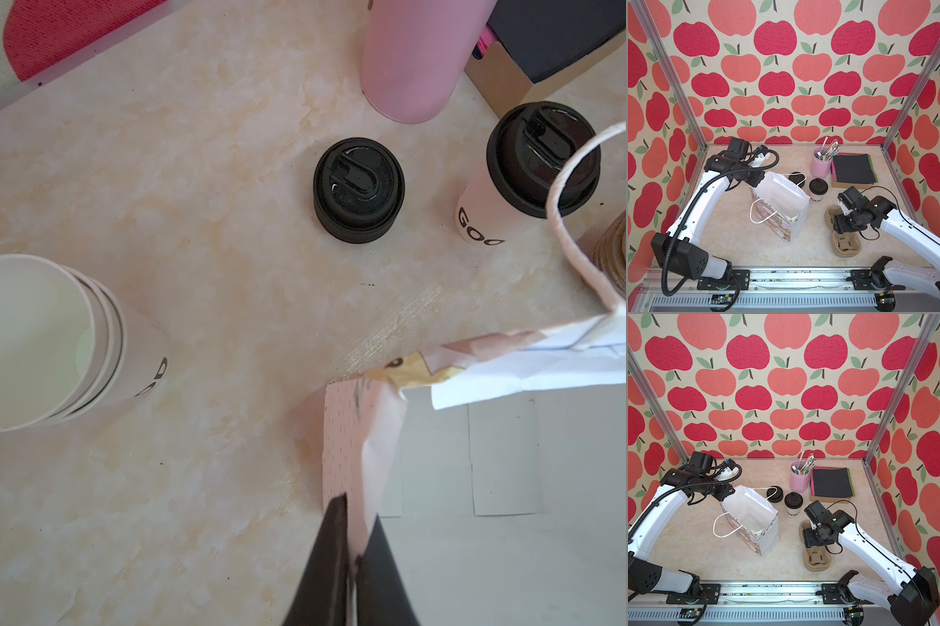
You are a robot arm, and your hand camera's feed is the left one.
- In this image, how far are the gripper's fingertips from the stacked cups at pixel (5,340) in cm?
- About 25.3cm
